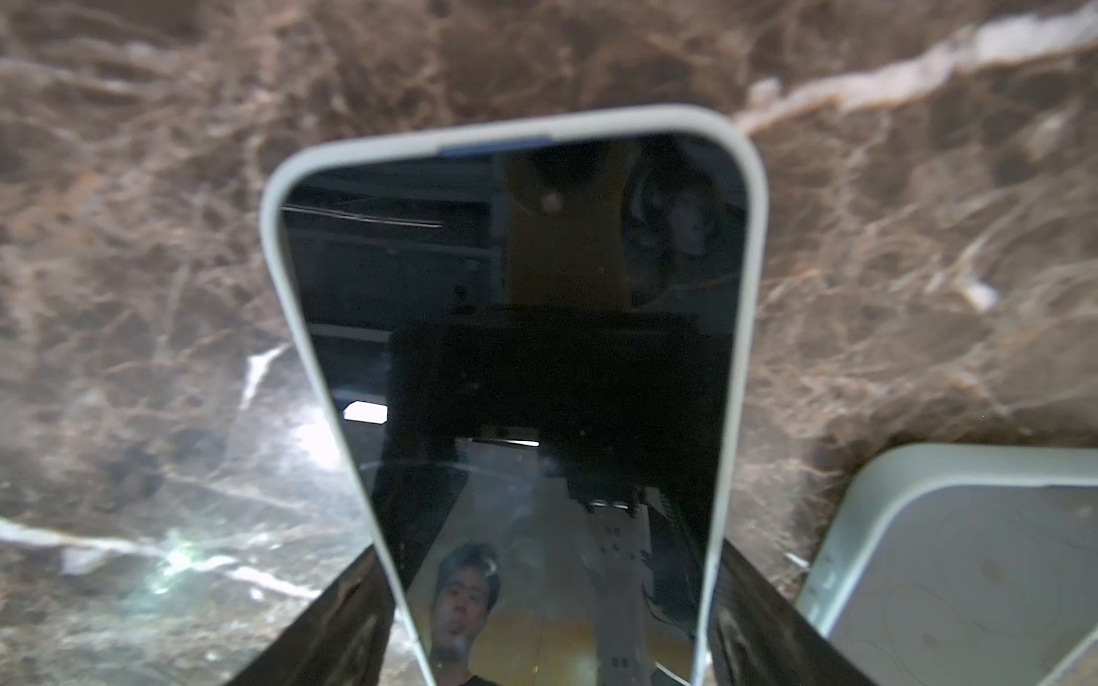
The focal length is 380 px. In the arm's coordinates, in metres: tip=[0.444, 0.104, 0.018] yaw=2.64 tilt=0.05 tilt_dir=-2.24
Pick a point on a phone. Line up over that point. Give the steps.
Phone: pixel (516, 272)
Where the gripper would land: (544, 542)
Offset right in the image ≈ -0.005 m
Offset up in the image ≈ 0.066 m
Image right, in the arm's axes = (cos(yaw), sin(yaw)) = (cos(2.64), sin(2.64)) = (-0.877, 0.481)
Image up, in the arm's axes = (-sin(yaw), cos(yaw)) = (-0.481, -0.877)
Move = offset right × image right + offset up × image up = -0.005 × (-0.877, 0.481) + 0.066 × (-0.481, -0.877) = (-0.027, -0.060) m
New position = tip + move = (0.444, 0.104) + (-0.027, -0.060) = (0.417, 0.044) m
Distance to move = √((-0.027)² + (-0.060)²) = 0.066 m
Lined up before moving (within 0.02 m)? 0.066 ≥ 0.02, so no
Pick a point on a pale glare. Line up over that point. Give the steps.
Pale glare: pixel (372, 413)
Where the gripper would land: (544, 542)
Offset right in the image ≈ -0.036 m
Offset up in the image ≈ 0.038 m
Image right, in the arm's axes = (cos(yaw), sin(yaw)) = (cos(2.64), sin(2.64)) = (-0.877, 0.481)
Image up, in the arm's axes = (-sin(yaw), cos(yaw)) = (-0.481, -0.877)
Move = offset right × image right + offset up × image up = -0.036 × (-0.877, 0.481) + 0.038 × (-0.481, -0.877) = (0.013, -0.051) m
New position = tip + move = (0.444, 0.104) + (0.013, -0.051) = (0.457, 0.053) m
Distance to move = √(0.013² + (-0.051)²) = 0.053 m
Lined up before moving (within 0.02 m)? 0.053 ≥ 0.02, so no
